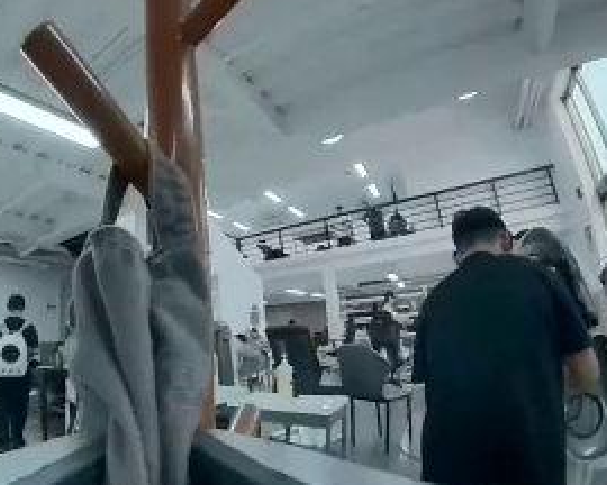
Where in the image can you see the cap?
(133, 389)

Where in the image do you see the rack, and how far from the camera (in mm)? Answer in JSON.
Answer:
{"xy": [167, 30], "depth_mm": 187}

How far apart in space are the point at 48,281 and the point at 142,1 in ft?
14.847

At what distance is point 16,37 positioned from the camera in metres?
1.294

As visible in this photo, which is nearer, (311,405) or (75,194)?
(311,405)

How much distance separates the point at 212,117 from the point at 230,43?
0.707m

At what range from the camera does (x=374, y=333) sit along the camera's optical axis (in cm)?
489.6

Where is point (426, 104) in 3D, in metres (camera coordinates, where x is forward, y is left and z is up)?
(2.487, -0.911, 0.963)

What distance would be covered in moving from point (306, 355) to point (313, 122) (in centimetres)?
180.4

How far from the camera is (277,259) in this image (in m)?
6.940

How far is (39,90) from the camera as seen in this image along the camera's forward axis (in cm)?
174.2

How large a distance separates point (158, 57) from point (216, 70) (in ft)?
6.688

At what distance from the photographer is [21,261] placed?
12.295ft

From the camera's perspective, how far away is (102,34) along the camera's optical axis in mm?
1547

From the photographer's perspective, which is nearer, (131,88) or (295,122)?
(131,88)

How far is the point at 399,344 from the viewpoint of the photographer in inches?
183.83

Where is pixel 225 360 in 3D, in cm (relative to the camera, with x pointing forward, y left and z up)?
(298.6, 66.4, -109.3)

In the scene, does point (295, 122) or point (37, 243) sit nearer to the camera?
point (295, 122)

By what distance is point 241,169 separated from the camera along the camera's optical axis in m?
3.170
